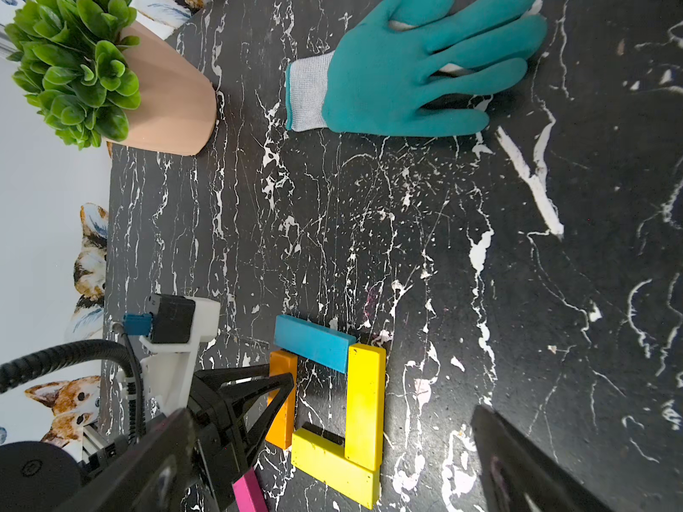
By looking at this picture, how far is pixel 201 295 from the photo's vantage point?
41.0cm

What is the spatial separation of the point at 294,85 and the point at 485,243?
24.2 cm

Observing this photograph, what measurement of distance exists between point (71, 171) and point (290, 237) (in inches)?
23.68

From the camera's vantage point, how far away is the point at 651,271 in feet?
0.540

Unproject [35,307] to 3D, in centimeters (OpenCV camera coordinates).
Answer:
(-60.7, 9.6, 55.1)

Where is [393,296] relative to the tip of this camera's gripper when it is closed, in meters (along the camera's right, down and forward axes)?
(0.046, -0.019, 0.154)

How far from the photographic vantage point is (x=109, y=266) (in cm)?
59.5

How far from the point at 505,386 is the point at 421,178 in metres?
0.157

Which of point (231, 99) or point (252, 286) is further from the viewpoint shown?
point (231, 99)

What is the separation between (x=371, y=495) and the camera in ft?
0.775

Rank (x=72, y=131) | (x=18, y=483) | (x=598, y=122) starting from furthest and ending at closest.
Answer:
1. (x=72, y=131)
2. (x=598, y=122)
3. (x=18, y=483)

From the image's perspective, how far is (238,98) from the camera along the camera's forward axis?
14.97 inches

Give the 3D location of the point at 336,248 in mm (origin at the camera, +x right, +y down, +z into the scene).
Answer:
(-6, -7, 284)

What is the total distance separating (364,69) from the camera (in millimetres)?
244

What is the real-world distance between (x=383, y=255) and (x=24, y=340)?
73.2cm

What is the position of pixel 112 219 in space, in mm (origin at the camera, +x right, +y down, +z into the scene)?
(-483, -72, 594)

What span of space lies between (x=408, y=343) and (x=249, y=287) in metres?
0.205

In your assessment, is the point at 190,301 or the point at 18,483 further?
the point at 190,301

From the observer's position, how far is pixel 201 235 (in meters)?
0.417

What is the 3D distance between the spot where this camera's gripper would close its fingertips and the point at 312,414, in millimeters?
220

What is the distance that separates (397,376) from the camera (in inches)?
9.55

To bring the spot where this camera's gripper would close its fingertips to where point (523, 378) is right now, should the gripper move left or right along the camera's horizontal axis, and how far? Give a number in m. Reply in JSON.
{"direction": "right", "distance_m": 0.123}

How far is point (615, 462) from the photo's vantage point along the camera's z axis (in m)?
0.168

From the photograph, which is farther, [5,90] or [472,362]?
[5,90]

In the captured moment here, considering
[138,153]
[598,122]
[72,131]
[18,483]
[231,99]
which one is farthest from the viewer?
[138,153]

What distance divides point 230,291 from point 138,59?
25.1 cm

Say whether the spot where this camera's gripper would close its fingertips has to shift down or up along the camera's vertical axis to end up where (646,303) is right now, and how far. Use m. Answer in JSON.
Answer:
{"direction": "up", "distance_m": 0.027}
